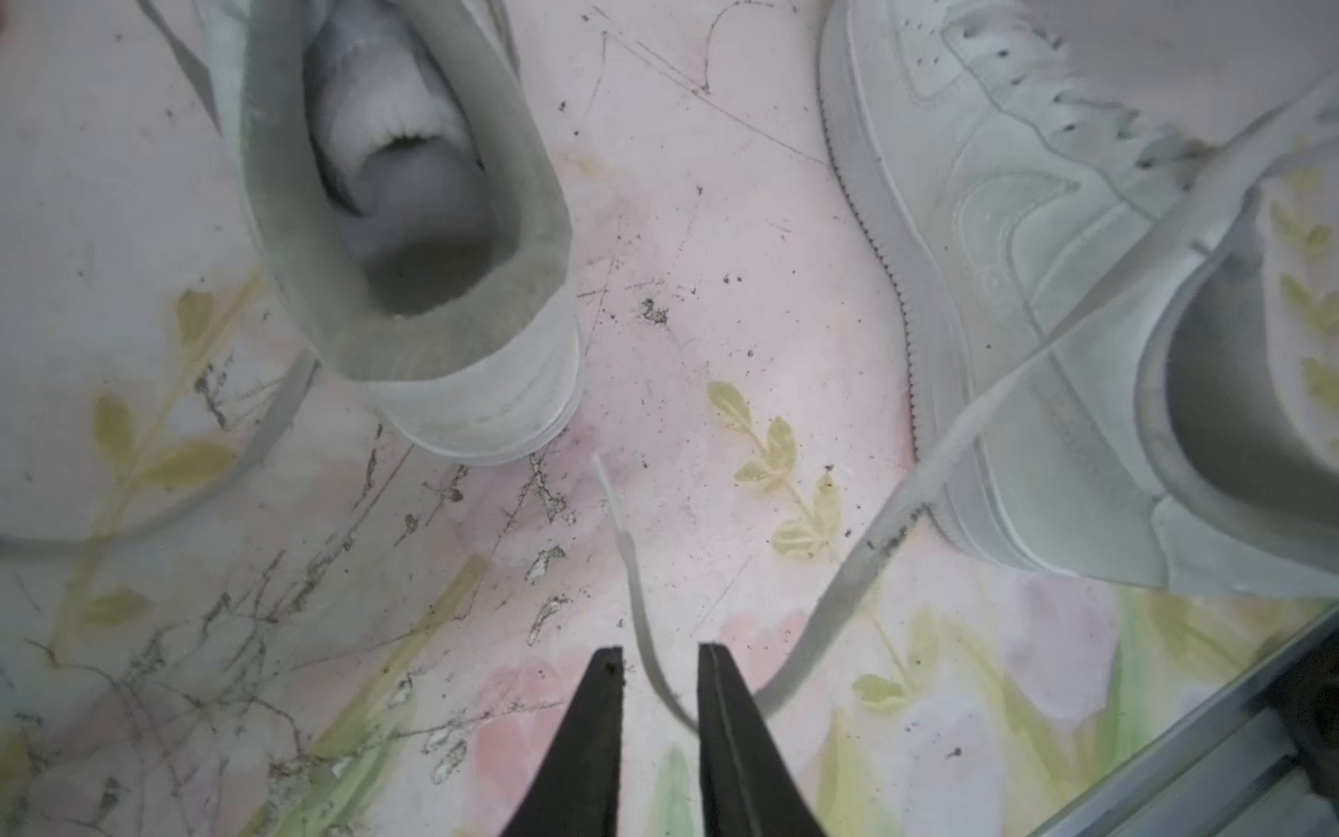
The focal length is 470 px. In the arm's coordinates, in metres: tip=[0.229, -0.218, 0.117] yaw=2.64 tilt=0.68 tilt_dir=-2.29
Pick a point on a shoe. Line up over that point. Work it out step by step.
Shoe: at (471, 338)
Where the gripper would land: (618, 589)
Offset right in the picture ≈ -0.039 m
Offset up in the picture ≈ 0.060 m
Picture right, in the arm's axes = (cos(yaw), sin(yaw)) = (cos(2.64), sin(2.64)) = (-0.877, 0.481)
Picture up, in the arm's axes = (-sin(yaw), cos(yaw)) = (-0.481, -0.877)
Move = offset right * picture right + offset up * picture up = -0.039 * (-0.877, 0.481) + 0.060 * (-0.481, -0.877) = (0.005, -0.071) m
Target = tip + move = (0.229, -0.218) + (0.005, -0.071) = (0.234, -0.289) m
Distance to move = sqrt(0.005^2 + (-0.071)^2) = 0.071 m
Already lined up (within 0.02 m)? 0.071 >= 0.02, so no
